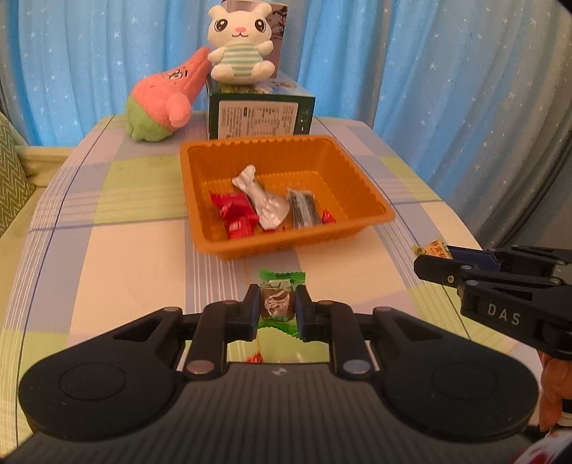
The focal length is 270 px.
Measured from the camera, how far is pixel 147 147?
493mm

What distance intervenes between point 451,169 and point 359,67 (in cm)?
60.2

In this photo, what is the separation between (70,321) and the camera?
22.7 centimetres

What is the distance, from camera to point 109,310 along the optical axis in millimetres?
253

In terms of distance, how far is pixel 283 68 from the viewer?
65.7 centimetres

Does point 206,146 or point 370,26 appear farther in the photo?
point 370,26

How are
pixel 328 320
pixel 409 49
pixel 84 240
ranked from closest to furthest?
pixel 328 320 → pixel 84 240 → pixel 409 49

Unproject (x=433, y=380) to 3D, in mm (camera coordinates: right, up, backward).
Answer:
(37, -37, -49)

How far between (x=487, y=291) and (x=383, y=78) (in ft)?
2.69

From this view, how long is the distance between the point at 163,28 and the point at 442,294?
0.97 m

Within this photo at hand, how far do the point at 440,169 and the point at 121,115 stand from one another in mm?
1179

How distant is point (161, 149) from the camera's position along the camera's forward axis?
1.624 feet

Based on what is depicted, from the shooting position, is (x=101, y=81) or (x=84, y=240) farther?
(x=101, y=81)

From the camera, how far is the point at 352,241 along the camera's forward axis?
394mm

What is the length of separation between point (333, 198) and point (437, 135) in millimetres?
683

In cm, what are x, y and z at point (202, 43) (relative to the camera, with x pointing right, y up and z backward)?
(-24.0, 57.1, -66.6)

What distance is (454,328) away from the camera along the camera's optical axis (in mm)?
300

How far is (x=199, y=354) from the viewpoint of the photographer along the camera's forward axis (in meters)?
0.07

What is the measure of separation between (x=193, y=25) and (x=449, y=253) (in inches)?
34.34

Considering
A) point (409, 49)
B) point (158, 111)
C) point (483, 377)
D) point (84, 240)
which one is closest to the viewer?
point (483, 377)

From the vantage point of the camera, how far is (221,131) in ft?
1.56

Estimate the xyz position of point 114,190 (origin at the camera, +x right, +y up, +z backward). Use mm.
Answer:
(-278, 60, -388)

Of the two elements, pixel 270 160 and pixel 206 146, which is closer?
pixel 206 146
